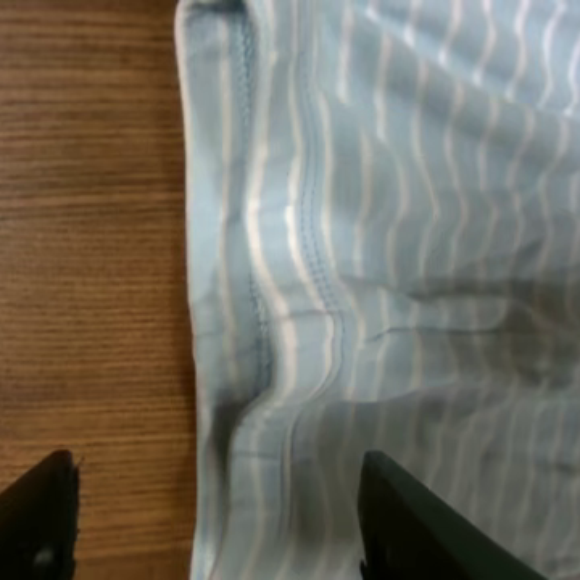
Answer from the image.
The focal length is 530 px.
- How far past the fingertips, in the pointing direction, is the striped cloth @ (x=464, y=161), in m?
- I'd say 0.08 meters.
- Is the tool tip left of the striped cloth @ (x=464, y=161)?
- yes
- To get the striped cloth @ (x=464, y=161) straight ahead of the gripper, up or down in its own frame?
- It's up in the gripper's frame.
